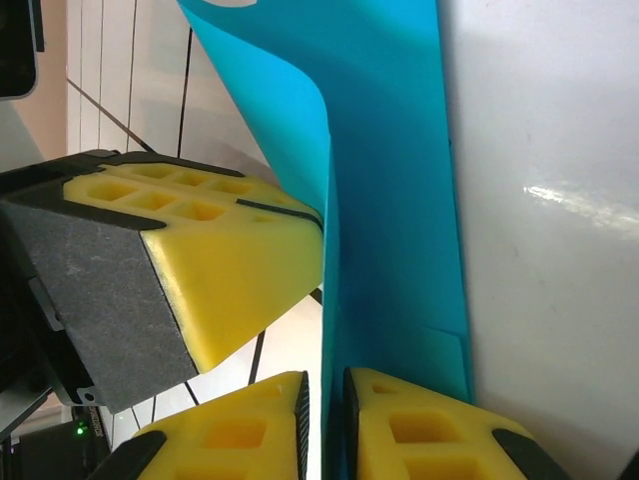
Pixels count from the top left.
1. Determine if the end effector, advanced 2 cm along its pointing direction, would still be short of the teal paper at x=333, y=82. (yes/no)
Yes
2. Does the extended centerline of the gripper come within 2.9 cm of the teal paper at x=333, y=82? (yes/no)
No
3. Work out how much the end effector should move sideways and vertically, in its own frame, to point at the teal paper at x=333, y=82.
0.1 cm to the right, 6.5 cm up
